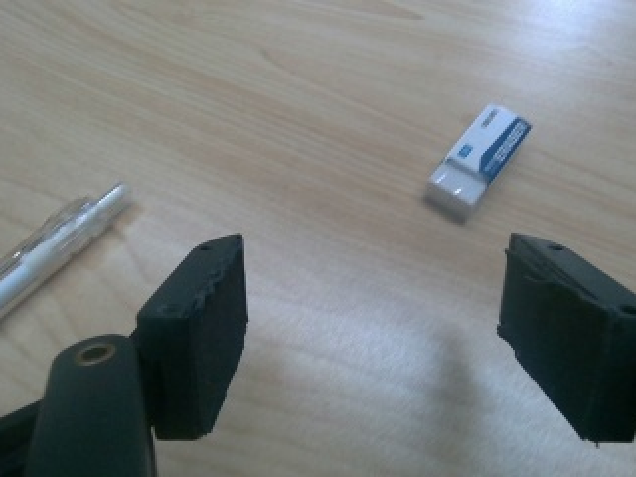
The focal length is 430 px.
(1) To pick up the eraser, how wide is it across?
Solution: 1.7 centimeters
